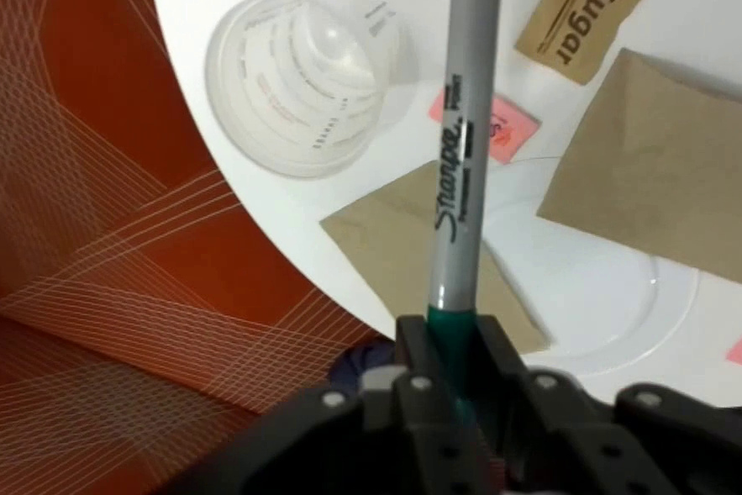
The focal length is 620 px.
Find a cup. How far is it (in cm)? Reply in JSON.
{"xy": [294, 95], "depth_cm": 36.8}
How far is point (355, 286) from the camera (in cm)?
51.0
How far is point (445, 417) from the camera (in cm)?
11.4
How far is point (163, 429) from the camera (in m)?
1.08
